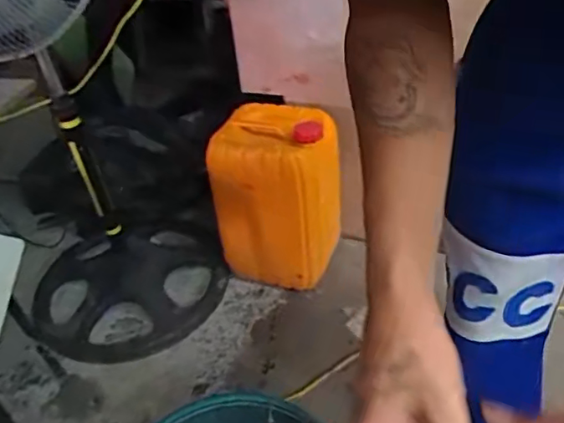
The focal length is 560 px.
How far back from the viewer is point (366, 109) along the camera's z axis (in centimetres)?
40.4

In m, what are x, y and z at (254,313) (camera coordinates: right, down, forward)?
(-0.065, 0.244, 1.345)

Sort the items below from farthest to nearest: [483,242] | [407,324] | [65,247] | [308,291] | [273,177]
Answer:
[65,247]
[308,291]
[273,177]
[483,242]
[407,324]

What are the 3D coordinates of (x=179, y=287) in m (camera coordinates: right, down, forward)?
(-0.260, 0.195, 1.426)

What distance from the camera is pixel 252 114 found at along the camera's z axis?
128.8 cm

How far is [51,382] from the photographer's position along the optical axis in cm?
126.2

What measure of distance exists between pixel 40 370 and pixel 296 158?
0.775m

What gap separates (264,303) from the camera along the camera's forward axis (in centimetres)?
136.6

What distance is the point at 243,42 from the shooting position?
1.241 meters

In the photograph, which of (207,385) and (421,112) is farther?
(207,385)

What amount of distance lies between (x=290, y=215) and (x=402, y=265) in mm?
878

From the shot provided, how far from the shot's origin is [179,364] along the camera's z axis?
123.8 centimetres

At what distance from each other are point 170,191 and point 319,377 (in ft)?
2.350

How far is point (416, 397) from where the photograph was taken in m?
0.304

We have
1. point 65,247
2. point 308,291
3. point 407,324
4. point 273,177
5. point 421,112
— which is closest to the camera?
point 407,324

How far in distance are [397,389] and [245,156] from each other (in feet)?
2.992

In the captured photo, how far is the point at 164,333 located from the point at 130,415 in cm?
22.0

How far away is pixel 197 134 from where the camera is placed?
5.974 ft

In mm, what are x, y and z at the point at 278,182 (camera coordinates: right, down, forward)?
(-8, -60, 1168)

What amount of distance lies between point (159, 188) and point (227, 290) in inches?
15.74

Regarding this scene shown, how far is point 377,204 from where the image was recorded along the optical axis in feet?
1.204

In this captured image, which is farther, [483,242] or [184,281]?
[184,281]

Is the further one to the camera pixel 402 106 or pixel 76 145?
pixel 76 145
